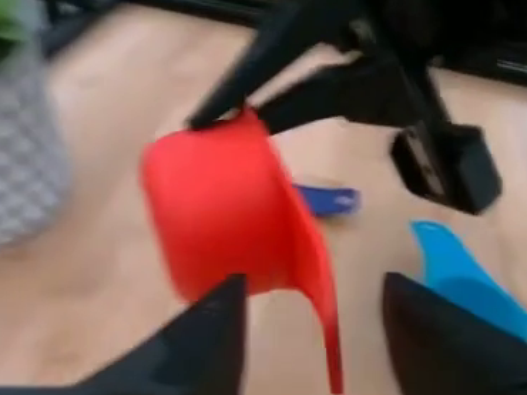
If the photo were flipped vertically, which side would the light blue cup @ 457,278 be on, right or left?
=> right
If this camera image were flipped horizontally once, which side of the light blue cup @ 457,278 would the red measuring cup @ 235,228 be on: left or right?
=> right
